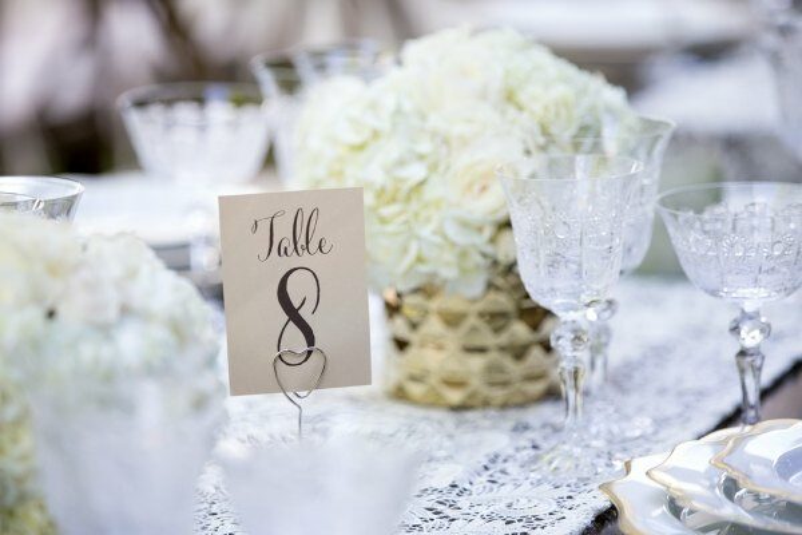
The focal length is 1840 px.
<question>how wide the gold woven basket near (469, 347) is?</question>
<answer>Around 4.5 inches</answer>
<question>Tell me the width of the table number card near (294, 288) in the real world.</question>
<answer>Around 3.3 inches</answer>
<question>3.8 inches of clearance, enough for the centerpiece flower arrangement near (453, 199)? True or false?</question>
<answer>False</answer>
